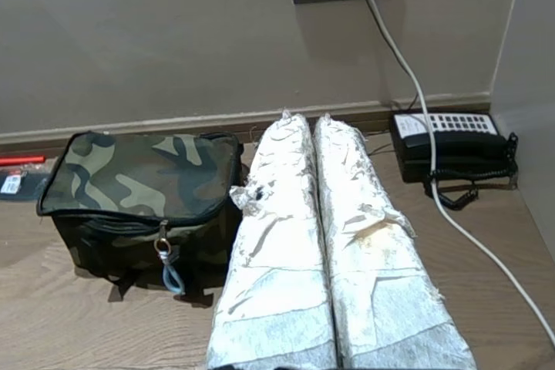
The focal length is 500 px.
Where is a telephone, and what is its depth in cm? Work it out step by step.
Location: (477, 154)
Edge pixels: (398, 161), (515, 161)
Size in the image = 515 − 398 = 117 px
True size ≈ 21.7 cm
Depth = focal length × true size ÷ size in the image = 500 × 21.7 ÷ 117 = 92.7 cm
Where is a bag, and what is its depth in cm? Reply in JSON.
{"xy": [134, 202], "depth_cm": 78.9}
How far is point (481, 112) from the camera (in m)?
1.06
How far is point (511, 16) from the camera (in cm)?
91.0
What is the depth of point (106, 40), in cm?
94.2
